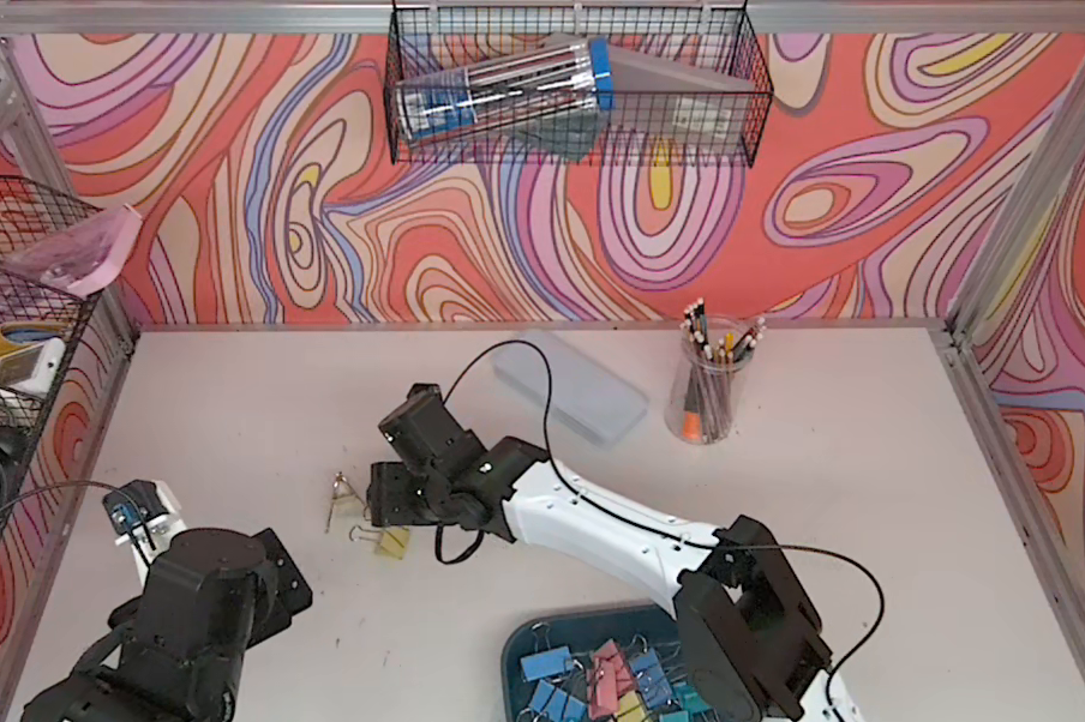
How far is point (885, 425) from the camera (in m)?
1.121
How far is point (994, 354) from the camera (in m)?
1.209
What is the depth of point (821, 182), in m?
1.101
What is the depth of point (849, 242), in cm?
116.6
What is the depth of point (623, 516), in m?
0.672
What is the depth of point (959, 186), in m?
1.105
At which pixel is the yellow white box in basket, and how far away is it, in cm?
(25, 354), 75.9 cm
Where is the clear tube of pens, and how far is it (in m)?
(577, 73), 0.798 m
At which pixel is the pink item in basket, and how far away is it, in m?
(82, 253), 0.789 m
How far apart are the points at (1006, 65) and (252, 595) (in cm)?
98.0
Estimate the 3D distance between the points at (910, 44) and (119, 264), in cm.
85.8
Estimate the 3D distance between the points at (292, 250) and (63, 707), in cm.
79.4
